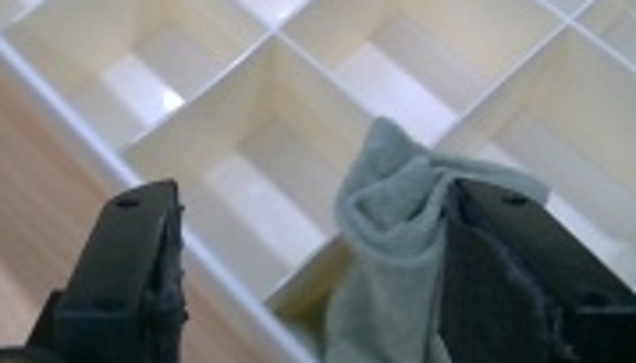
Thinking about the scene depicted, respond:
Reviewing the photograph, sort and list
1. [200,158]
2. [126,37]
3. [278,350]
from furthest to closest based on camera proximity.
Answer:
1. [126,37]
2. [200,158]
3. [278,350]

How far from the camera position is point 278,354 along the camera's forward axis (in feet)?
0.60

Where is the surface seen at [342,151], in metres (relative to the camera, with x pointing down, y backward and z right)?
(-0.010, -0.247, 0.007)

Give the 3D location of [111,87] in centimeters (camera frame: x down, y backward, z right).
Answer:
(-3.3, -26.9, -7.3)

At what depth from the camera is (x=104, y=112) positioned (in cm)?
26.5

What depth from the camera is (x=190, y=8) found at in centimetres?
25.7

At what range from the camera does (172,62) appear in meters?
0.27

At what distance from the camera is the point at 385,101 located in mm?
269

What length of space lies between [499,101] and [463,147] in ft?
0.06

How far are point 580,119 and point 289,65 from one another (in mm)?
95

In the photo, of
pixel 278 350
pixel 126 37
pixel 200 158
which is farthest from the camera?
pixel 126 37

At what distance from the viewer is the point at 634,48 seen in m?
0.28

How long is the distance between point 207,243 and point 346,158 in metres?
0.05

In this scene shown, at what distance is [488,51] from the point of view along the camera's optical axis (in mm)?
264

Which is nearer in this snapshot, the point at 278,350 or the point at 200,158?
the point at 278,350

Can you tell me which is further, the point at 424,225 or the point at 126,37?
the point at 126,37

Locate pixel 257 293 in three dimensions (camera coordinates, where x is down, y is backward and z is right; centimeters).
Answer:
(3.5, -24.0, -1.9)

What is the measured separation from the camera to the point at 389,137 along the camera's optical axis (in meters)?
0.18

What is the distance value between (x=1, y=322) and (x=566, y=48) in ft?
0.63

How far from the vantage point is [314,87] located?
232mm

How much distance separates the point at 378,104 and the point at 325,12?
41 mm

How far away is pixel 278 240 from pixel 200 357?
4.4 centimetres
